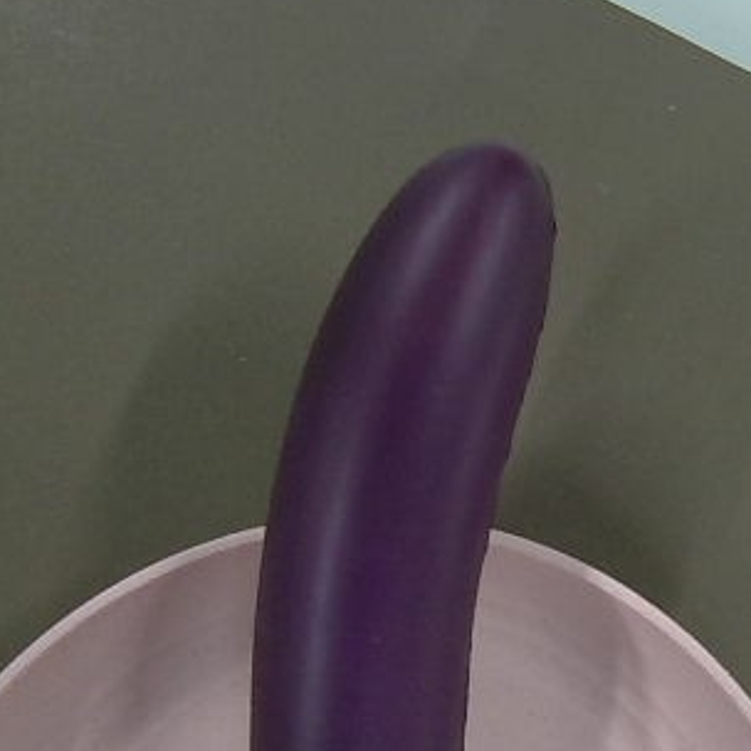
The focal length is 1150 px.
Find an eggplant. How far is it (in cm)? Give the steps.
Location: (421, 364)
Edge pixels: (260, 572), (475, 600)
Size in pixels = √((475 − 260)² + (600 − 572)²) = 217 px
Physical size ≈ 3.9 cm
Distance from the camera = focal length × physical size ÷ size in pixels = 1150 × 3.9 ÷ 217 = 20.7 cm
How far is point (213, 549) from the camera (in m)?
0.237
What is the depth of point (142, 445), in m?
0.268
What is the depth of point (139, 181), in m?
0.277
